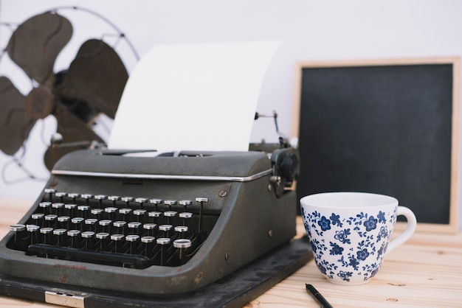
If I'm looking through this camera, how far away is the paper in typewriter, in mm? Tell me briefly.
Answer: The paper in typewriter sits about 1068 mm away.
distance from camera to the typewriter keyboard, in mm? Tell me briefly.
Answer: Looks like 899 mm.
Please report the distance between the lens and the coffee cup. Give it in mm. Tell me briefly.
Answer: Its depth is about 828 mm.
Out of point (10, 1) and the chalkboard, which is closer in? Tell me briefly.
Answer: The chalkboard, it seems.
